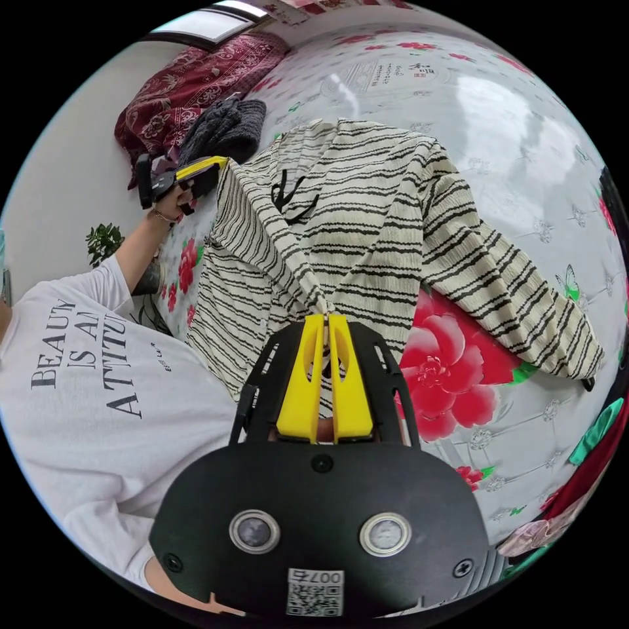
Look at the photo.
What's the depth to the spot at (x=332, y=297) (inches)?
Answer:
Roughly 9.0 inches.
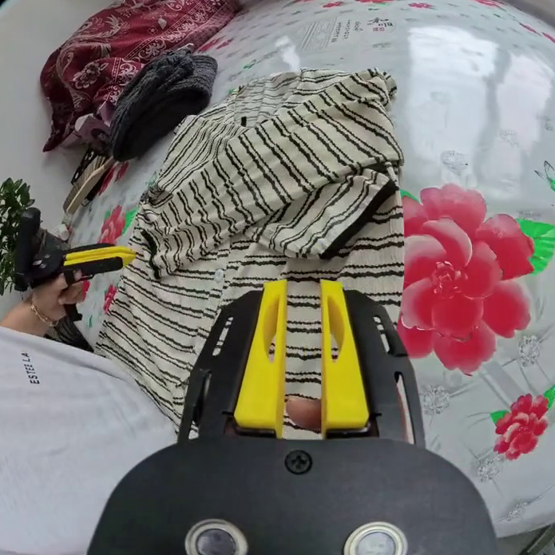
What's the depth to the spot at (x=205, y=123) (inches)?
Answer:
Roughly 15.3 inches.
